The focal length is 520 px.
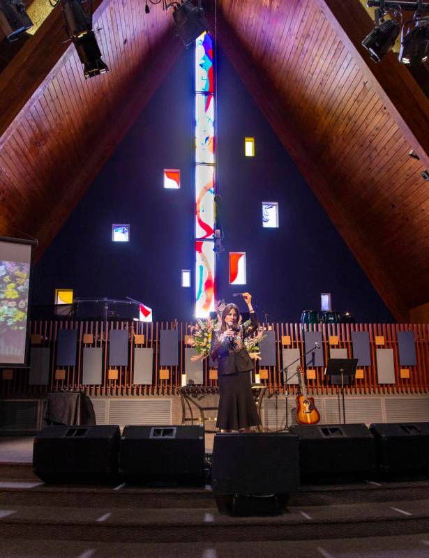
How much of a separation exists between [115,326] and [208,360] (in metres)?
1.64

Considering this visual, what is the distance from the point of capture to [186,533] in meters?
3.22

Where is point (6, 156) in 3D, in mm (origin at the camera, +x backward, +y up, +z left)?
(-7816, 1830, 3107)

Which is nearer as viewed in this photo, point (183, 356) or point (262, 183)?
point (183, 356)

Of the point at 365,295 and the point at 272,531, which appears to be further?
the point at 365,295

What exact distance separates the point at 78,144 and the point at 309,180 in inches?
192

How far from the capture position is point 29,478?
4270 millimetres

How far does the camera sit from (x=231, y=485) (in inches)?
135

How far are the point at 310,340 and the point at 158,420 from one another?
283 centimetres

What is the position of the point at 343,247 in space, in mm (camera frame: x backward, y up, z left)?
(-11211, 680, -2767)

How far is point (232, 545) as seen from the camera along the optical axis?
306 centimetres

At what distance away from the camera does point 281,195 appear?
11.4m

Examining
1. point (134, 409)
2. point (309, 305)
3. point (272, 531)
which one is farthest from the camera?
point (309, 305)

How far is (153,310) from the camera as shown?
10555mm

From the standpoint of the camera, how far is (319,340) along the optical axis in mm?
8852

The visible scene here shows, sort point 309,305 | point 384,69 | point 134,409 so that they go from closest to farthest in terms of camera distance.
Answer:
point 384,69 < point 134,409 < point 309,305

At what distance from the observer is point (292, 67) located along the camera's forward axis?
977cm

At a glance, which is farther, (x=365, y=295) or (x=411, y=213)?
(x=365, y=295)

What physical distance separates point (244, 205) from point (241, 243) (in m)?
0.86

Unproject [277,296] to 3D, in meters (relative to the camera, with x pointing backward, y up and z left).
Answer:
(-10.87, -0.37, -1.30)

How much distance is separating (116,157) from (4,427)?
5.87 metres

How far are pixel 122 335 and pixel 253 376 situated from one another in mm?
2206

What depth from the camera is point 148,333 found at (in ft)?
28.9
